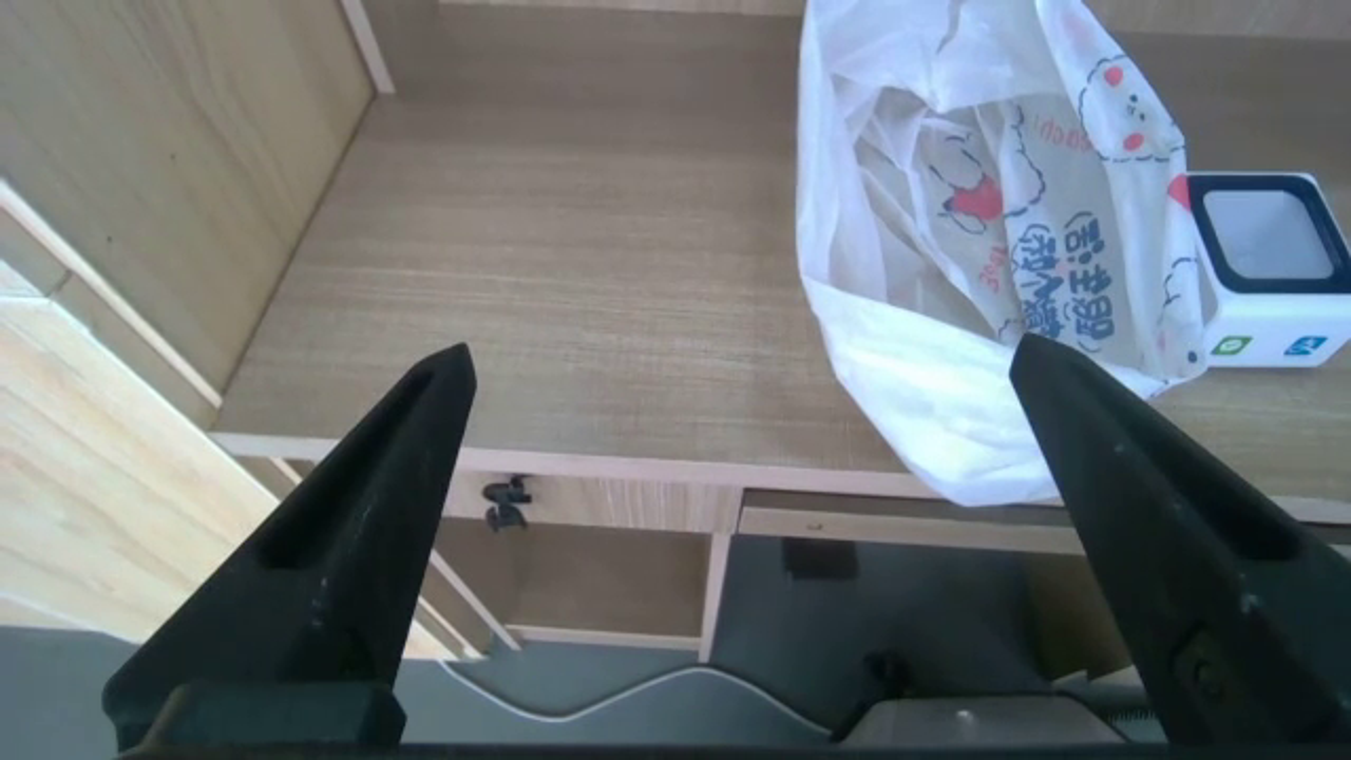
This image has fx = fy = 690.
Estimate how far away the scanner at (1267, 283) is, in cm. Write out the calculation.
Actual size ~ 12.4 cm
Edge pixels: (1267, 174), (1267, 366)
Apparent size = 366 - 174 = 192 px
Distance = focal length * actual size / apparent size = 690 * 12.4 / 192 = 44.6 cm
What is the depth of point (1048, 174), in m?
0.48
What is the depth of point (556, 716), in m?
0.97
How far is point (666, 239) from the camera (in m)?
0.50
